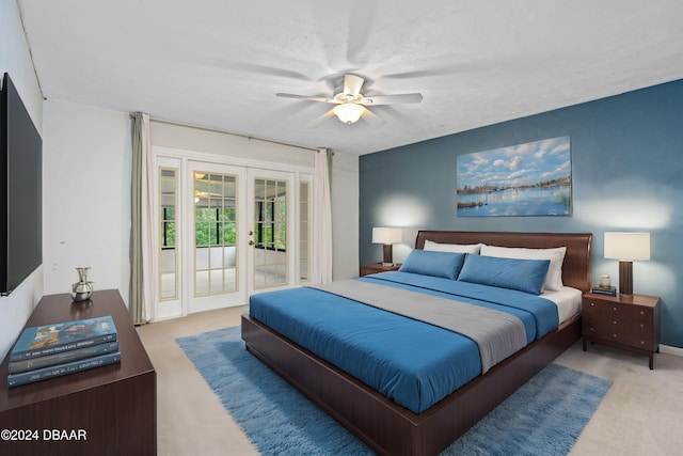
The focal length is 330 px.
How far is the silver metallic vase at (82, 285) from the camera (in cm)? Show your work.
Edge pixels: (82, 267), (82, 301)
Real size ≈ 28.0 cm
Size in the image = 301 − 267 = 34 px
Depth = focal length × real size / size in the image = 330 × 28.0 / 34 = 271.8 cm
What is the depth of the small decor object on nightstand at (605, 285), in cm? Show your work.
Edge pixels: (591, 289), (617, 289)
Real size ≈ 24.9 cm
Size in the image = 617 − 591 = 26 px
Depth = focal length × real size / size in the image = 330 × 24.9 / 26 = 316.0 cm
